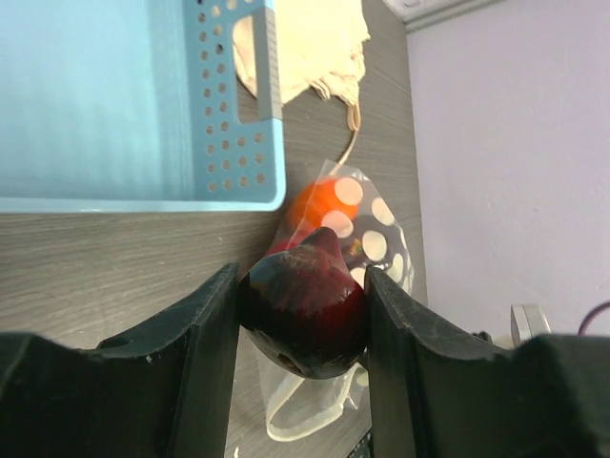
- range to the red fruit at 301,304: 11.9 cm.
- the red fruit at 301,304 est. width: 4.1 cm.
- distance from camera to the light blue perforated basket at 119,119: 25.1 cm.
